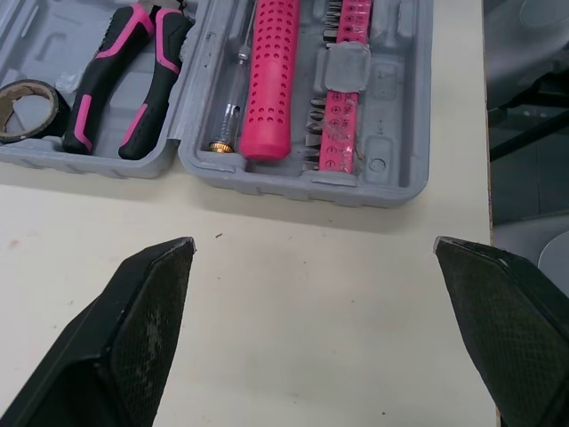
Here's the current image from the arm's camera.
Let me know the depth of the surface at (4, 126).
Answer:
about 20.0 cm
Where along the depth axis is the grey case at pixel (391, 108), counting from the camera?
Answer:
about 19.0 cm
Not the pixel distance, the real one: how far is the surface at (358, 25) from the grey case at pixel (391, 108)?
Answer:
about 5.0 cm
How far off is the surface at (358, 25) from whoever took this picture?
Answer:
about 19.4 cm
What is the depth value of the surface at (108, 40)?
Answer:
about 20.0 cm
Find the distance between the surface at (272, 139) and the camera.
Answer:
about 16.4 cm
